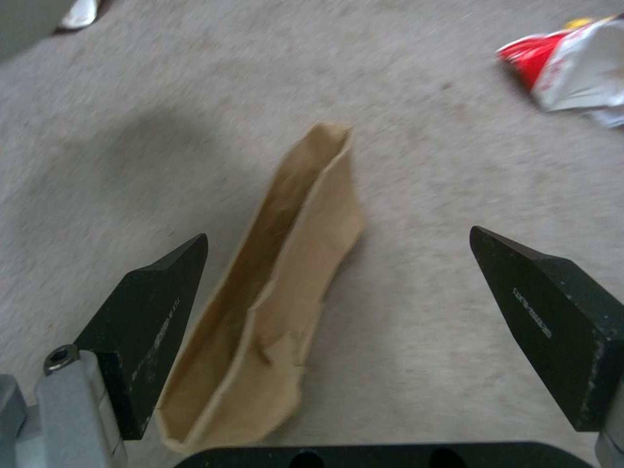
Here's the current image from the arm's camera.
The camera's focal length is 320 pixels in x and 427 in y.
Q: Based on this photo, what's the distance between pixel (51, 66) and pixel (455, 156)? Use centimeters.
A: 49.9
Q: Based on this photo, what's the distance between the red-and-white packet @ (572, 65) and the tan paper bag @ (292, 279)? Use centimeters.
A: 36.0
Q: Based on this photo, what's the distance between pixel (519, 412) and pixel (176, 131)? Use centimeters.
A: 36.5
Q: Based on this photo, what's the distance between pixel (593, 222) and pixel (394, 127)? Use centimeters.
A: 19.4
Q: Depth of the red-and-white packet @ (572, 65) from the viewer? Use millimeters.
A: 342
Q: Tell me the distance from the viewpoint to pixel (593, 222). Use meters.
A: 0.287
